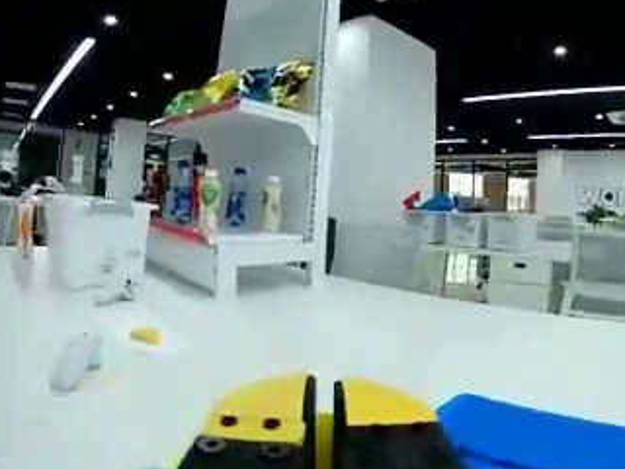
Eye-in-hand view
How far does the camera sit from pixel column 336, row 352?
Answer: 0.74 m.
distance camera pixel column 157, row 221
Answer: 1.29 m.
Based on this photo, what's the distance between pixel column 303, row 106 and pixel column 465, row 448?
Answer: 1.12 m.
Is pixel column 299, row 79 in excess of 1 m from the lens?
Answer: Yes.
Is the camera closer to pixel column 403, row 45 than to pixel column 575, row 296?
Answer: No.
